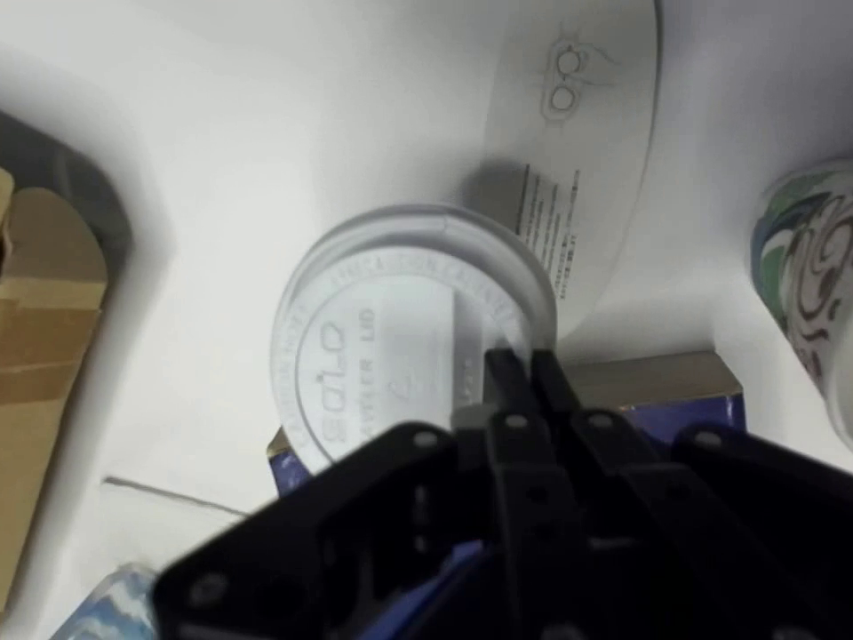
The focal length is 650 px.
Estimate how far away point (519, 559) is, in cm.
8.3
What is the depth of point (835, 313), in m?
0.158
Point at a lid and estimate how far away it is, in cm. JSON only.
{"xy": [419, 290], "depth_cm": 17.9}
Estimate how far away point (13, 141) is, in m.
0.294
